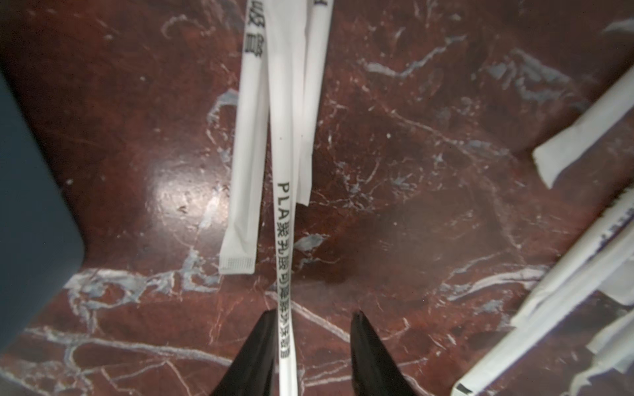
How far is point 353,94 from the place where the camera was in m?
0.085

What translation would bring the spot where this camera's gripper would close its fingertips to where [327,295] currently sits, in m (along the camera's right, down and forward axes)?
(0.007, -0.003, 0.019)

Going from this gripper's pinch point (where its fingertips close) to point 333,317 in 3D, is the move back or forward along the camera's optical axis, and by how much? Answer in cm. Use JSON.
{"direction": "forward", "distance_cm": 2.4}

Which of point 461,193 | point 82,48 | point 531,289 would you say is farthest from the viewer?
point 531,289

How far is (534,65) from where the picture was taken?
8.7 centimetres

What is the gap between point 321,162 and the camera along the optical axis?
0.092 m

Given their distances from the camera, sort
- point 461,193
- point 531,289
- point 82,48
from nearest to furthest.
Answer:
point 82,48 < point 461,193 < point 531,289

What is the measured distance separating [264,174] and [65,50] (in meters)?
0.075

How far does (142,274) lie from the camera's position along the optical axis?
0.102m

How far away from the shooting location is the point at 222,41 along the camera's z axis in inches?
3.01

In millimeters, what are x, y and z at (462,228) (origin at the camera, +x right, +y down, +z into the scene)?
(73, 15, 108)

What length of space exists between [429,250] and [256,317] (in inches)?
3.68

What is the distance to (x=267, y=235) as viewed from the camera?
101 millimetres

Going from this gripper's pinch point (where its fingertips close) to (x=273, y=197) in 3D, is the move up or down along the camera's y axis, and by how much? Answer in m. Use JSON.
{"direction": "up", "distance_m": 0.050}

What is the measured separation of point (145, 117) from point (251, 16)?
0.166 feet

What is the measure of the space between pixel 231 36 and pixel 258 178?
4.7cm

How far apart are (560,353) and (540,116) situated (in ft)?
0.503

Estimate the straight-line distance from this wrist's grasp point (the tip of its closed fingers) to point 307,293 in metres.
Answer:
0.018

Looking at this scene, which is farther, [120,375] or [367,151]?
[120,375]

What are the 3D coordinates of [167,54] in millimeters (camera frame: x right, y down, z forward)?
(-50, -45, 76)

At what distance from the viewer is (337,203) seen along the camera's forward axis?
0.324 ft

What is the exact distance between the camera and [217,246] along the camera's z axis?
0.100 metres

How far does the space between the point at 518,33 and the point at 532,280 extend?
0.385 feet

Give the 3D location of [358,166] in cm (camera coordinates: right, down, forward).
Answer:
(1.9, -1.1, 9.4)

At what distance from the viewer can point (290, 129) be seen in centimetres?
7.7

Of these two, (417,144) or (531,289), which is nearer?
(417,144)

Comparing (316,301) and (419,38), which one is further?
(316,301)
